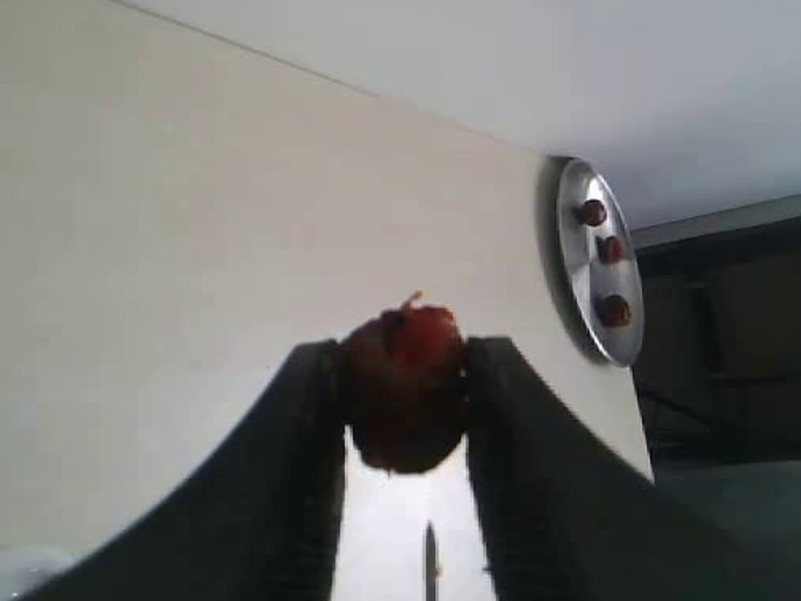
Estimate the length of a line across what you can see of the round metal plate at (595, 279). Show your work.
Physical size ≈ 20.0 cm
Opposite edges: (576, 160), (620, 365)
Apparent size = sqrt((620 - 576)^2 + (365 - 160)^2) = 210 px
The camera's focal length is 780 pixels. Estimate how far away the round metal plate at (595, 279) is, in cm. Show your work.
Distance from the camera = focal length * physical size / apparent size = 780 * 20.0 / 210 = 74.3 cm
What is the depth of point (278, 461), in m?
0.083
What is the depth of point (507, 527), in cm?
9.0
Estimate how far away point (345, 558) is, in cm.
37.8
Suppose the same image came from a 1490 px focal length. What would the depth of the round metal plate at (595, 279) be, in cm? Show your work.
Distance from the camera = focal length * physical size / apparent size = 1490 * 20.0 / 210 = 141.9 cm
